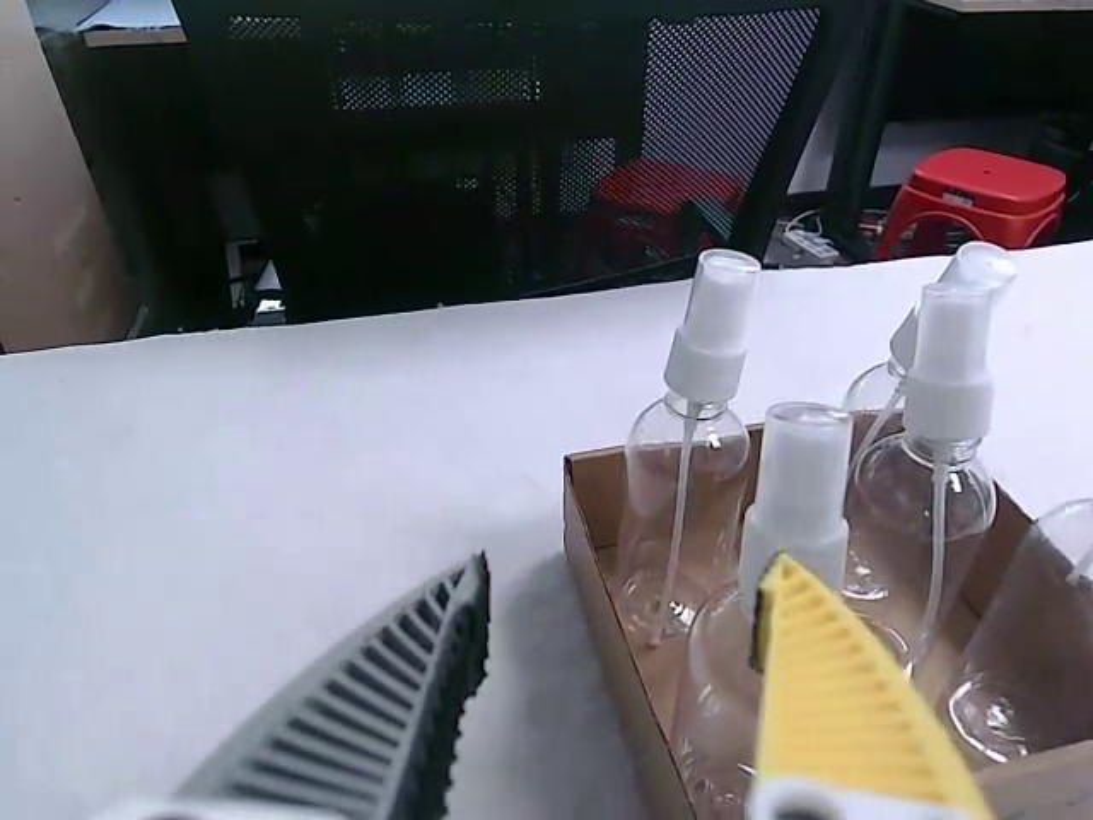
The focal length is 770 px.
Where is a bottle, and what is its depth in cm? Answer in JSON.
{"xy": [689, 443], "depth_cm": 25.7}
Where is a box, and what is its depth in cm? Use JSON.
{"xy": [1049, 784], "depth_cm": 22.3}
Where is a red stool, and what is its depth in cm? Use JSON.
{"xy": [1003, 197], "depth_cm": 159.6}
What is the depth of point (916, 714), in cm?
9.2
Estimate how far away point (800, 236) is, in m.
2.249
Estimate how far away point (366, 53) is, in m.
0.534
